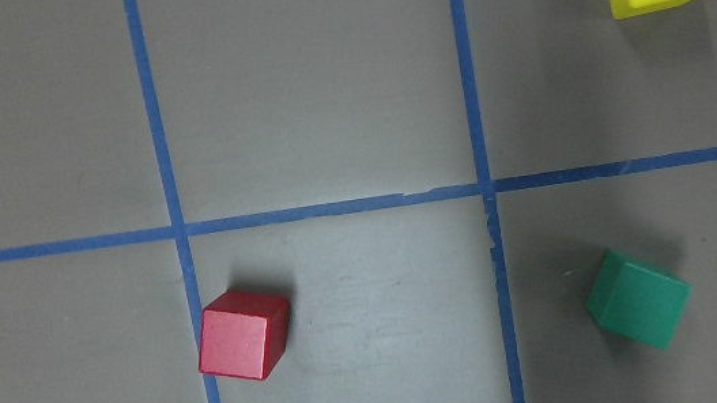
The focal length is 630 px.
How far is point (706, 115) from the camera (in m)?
0.460
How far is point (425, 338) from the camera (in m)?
0.491
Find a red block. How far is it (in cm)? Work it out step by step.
Location: (244, 324)
Edge pixels: (201, 330), (286, 339)
Apparent size = √((286 - 201)² + (339 - 330)²) = 85 px
Physical size ≈ 6.4 cm
Distance = focal length × physical size / apparent size = 630 × 6.4 / 85 = 47.4 cm
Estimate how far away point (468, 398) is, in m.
0.496
